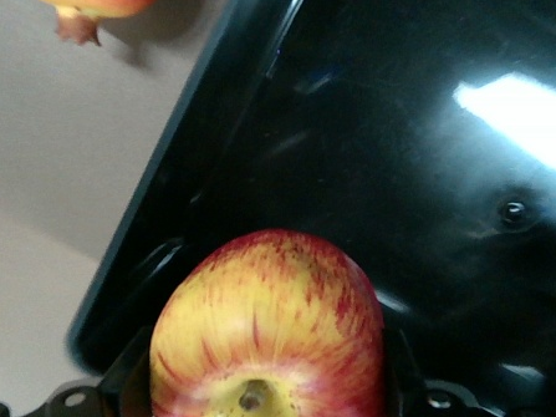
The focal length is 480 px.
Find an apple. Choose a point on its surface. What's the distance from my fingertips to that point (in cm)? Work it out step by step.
Where the fingertips would meet: at (271, 365), depth ~ 16.4 cm
Apple: at (266, 359), depth ~ 12.0 cm
Forward = object depth - fingertip depth = 12.0 - 16.4 = -4.4 cm
Right of the fingertips ~ 0.2 cm
Down from the fingertips ~ -1.8 cm
Total distance = sqrt(forward**2 + right**2 + down**2) = sqrt((-4.4)**2 + 0.2**2 + (-1.8)**2) = 4.8 cm
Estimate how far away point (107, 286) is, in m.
0.177
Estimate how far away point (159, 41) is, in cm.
24.3
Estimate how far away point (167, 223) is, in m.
0.226
